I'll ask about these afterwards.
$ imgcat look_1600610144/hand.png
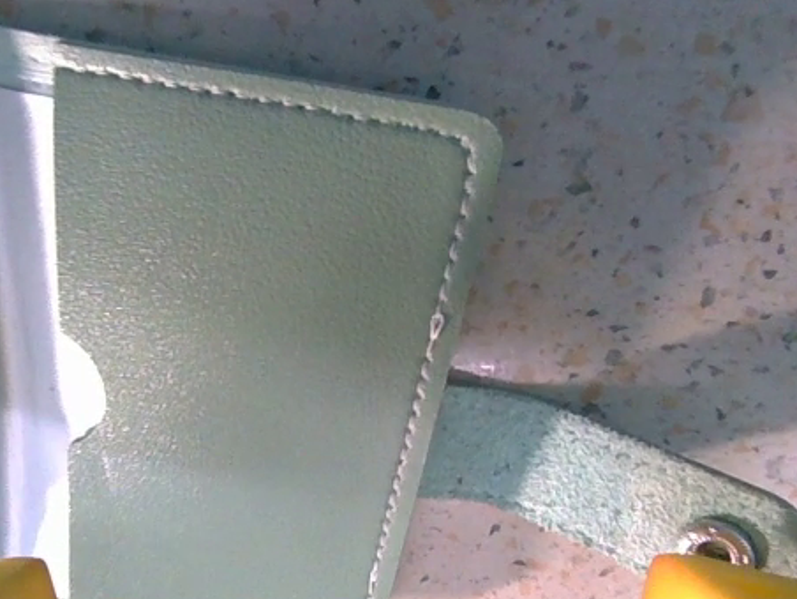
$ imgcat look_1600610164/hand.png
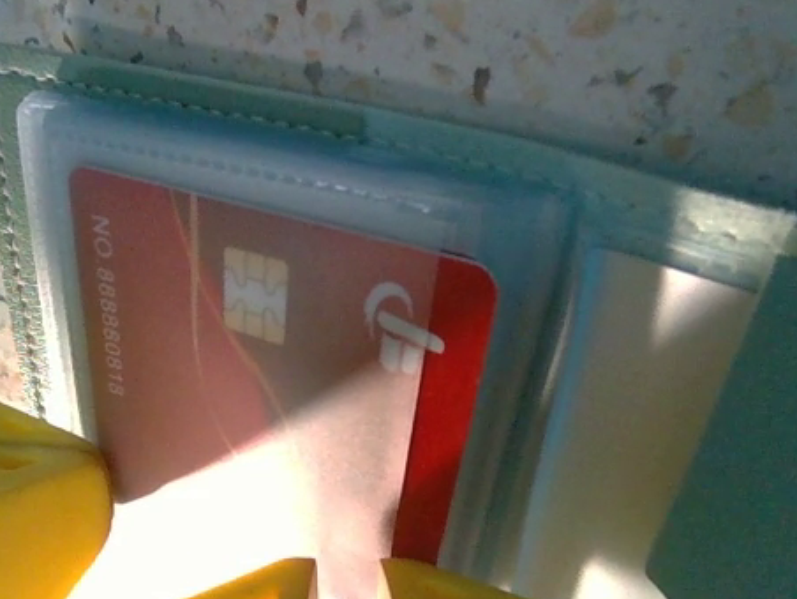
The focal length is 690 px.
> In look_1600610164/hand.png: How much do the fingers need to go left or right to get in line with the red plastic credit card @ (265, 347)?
Left by 1.0 centimeters
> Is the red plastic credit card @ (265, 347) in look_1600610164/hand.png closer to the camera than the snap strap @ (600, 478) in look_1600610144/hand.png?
Yes
